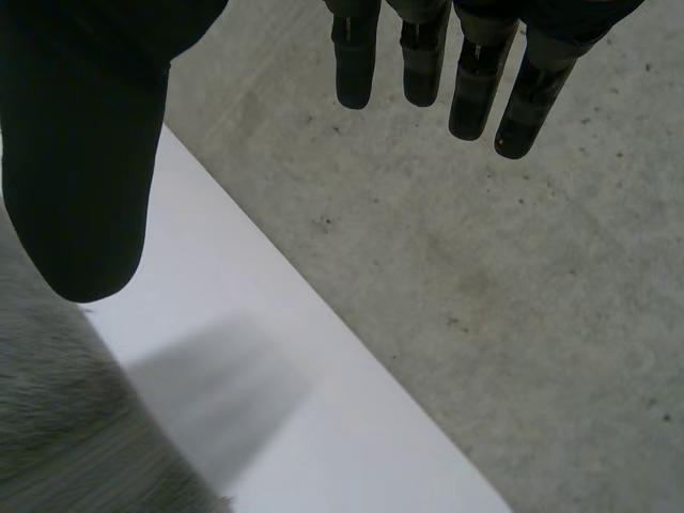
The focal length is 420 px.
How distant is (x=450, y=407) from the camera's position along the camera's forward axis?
0.534 m

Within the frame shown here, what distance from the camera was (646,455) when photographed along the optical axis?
47.8cm

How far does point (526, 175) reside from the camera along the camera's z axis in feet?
1.581

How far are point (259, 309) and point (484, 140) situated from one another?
1.054ft

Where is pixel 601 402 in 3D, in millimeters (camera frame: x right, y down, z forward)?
(306, 174, 485)

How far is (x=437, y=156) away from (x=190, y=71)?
364 millimetres

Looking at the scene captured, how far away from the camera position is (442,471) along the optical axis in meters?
0.474

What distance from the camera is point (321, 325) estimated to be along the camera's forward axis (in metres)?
0.509

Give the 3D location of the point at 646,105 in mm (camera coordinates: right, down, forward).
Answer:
(327, -157, 442)

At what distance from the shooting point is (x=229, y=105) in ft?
1.892

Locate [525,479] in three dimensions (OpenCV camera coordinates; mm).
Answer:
(232, 281, 518)

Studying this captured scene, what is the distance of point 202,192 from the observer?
0.535m

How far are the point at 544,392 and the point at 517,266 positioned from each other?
15.6 cm

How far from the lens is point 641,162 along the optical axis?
1.471 feet

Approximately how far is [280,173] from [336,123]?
0.099m

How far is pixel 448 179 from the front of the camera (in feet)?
1.663

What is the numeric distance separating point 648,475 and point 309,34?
0.665 metres

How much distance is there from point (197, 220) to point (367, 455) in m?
0.306
